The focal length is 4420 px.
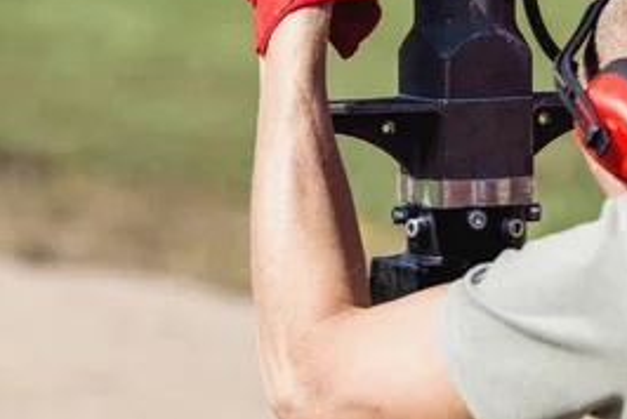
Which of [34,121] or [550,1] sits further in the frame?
[550,1]

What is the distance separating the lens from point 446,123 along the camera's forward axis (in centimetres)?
499

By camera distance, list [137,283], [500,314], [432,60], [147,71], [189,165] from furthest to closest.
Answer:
1. [147,71]
2. [189,165]
3. [137,283]
4. [432,60]
5. [500,314]

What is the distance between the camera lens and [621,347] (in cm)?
397

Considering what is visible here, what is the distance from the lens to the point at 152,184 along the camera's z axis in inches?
808

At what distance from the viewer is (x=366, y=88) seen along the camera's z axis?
24424mm

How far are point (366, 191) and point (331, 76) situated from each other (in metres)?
6.22

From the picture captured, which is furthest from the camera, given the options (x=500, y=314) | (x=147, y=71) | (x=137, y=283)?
(x=147, y=71)

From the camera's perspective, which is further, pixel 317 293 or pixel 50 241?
pixel 50 241

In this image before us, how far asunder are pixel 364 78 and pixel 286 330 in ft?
68.7

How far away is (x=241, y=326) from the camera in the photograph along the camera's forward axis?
15185 mm

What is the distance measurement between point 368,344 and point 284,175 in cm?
35

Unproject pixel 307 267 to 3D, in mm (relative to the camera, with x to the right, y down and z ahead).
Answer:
(-6, 59, 4529)

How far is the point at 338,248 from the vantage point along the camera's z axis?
15.0 feet

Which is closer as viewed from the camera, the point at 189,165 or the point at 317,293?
the point at 317,293

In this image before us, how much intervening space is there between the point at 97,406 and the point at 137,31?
16943mm

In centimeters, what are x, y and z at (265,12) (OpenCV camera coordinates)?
(-5, -21, 477)

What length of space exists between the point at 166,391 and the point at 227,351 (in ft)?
2.36

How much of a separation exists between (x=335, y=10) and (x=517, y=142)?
0.30 metres

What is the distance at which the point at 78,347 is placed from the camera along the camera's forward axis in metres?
14.7

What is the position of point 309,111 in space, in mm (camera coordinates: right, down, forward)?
(-4, -103, 4658)

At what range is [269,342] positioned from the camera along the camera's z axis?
14.9 ft

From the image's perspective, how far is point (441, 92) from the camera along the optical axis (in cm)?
500
